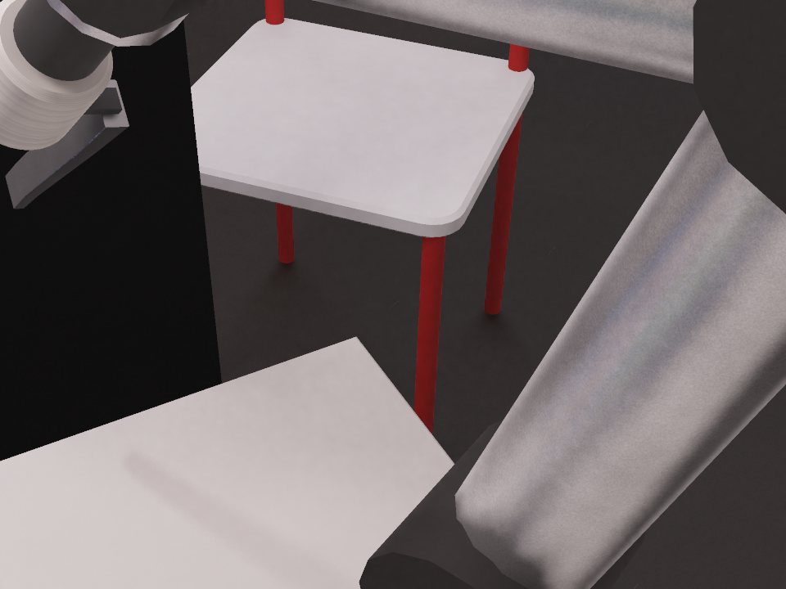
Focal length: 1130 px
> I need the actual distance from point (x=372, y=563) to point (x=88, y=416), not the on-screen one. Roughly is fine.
80 cm.
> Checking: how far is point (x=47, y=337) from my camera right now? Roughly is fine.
113 cm.
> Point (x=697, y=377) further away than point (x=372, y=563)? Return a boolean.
False
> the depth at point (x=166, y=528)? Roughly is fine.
69 cm.
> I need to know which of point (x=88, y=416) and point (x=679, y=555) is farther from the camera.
Point (x=679, y=555).
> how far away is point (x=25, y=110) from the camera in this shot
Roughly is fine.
53 cm.
